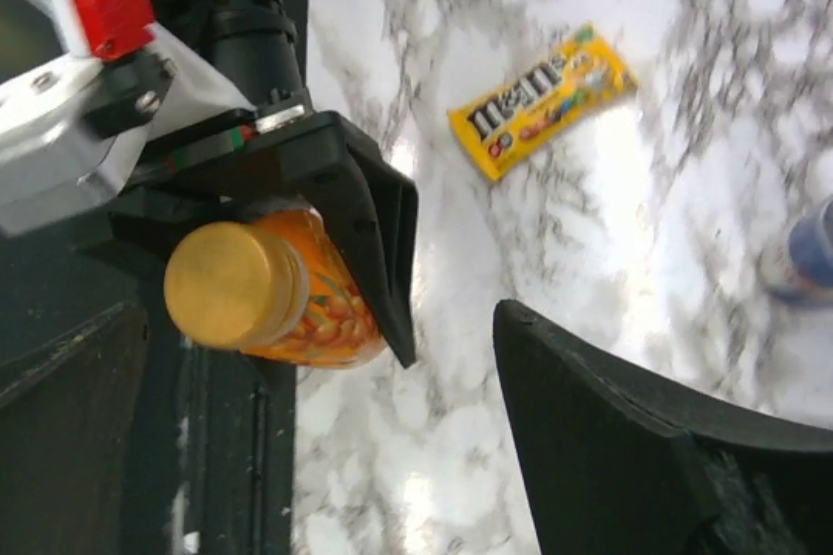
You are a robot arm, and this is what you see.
1. With the gripper camera view in mind, would the orange-gold cap @ [231, 271] be wider than 70 mm?
no
2. Considering the location of the bottle @ [261, 288], what displacement along the camera's left/right, up/down and forward/back would the orange-gold cap @ [231, 271] need to reach it? Report lengths in millimeters.
right 10 mm, down 5 mm, back 5 mm
